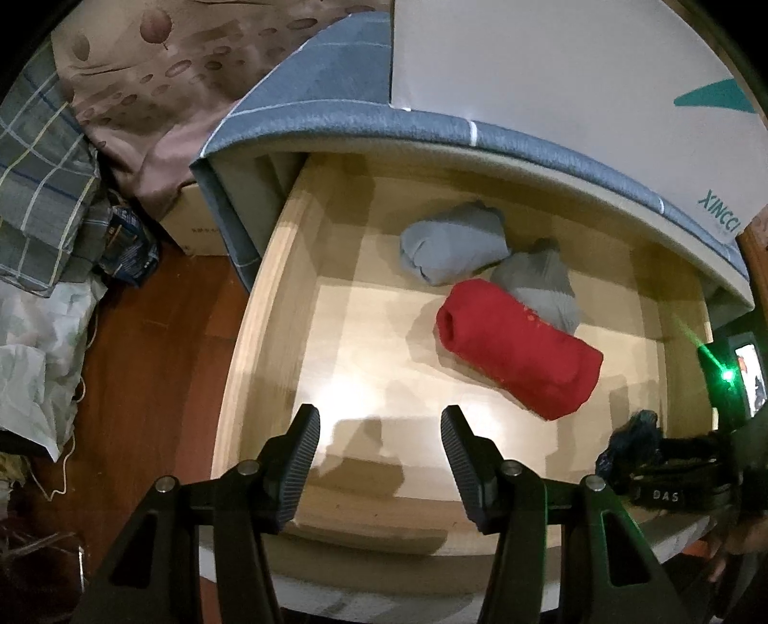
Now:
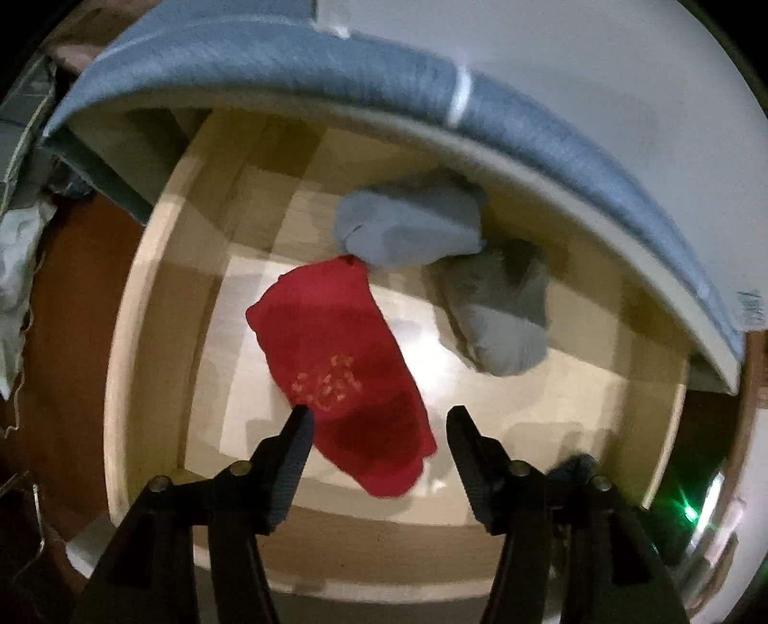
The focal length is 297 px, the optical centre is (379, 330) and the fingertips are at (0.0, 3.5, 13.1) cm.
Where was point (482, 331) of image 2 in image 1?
[528, 305]
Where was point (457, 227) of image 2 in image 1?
[490, 235]
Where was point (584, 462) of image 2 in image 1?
[644, 417]
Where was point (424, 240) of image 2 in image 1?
[470, 246]
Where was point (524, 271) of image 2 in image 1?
[546, 259]
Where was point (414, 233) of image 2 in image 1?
[462, 242]
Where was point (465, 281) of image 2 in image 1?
[505, 276]
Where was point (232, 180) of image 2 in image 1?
[319, 225]
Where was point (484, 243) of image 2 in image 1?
[511, 249]
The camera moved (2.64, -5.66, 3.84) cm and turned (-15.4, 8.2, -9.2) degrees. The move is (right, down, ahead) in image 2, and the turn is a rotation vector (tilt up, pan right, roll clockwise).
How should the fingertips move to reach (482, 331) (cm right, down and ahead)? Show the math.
Same point in image 1: (528, 305)
Lens distortion: small
With the camera's turn undone = (528, 305) rotated by (15.4, -8.2, 9.2) degrees = (492, 246)
Parallax in y = 246 - 331 = -85 px
Pixels from centre = 246 - 330 = -84 px
Depth = (focal length * move down - pixels from centre * move ahead) / parallax = (297 * (-5.66) - (-84) * 3.84) / (-85) = (-1681.02 - (-322.56)) / (-85) = -1358.46 / (-85) = 16.0 cm
Right of the camera ~ 5.8 cm
Down from the camera ~ 0.1 cm
Offset = (right, down, depth) - fingertips = (5.8, 0.1, 16.0) - (0.0, 3.5, 13.1) = (5.8, -3.4, 2.9) cm
Is that point where the fingertips would close? no
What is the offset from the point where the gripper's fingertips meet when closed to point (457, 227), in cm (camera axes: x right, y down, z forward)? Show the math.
Same point in image 1: (490, 235)
Lens distortion: small
With the camera's turn undone = (490, 235) rotated by (15.4, -8.2, 9.2) degrees = (475, 162)
Parallax in y = 162 - 227 = -65 px
Pixels from centre = 162 - 330 = -168 px
Depth = (focal length * move down - pixels from centre * move ahead) / parallax = (297 * (-5.66) - (-168) * 3.84) / (-65) = (-1681.02 - (-645.12)) / (-65) = -1035.9 / (-65) = 15.9 cm
Right of the camera ~ 4.5 cm
Down from the camera ~ -6.0 cm
Offset = (right, down, depth) - fingertips = (4.5, -6.0, 15.9) - (0.0, 3.5, 13.1) = (4.5, -9.5, 2.8) cm
Is that point where the fingertips would close? no
